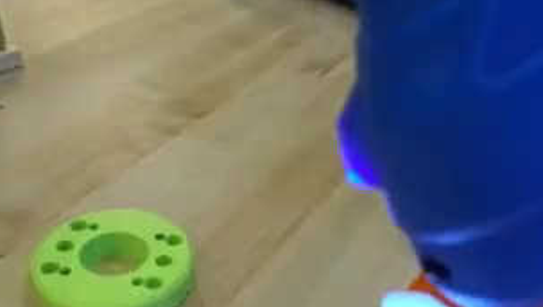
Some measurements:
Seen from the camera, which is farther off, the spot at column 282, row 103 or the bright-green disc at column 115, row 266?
Farther: the spot at column 282, row 103

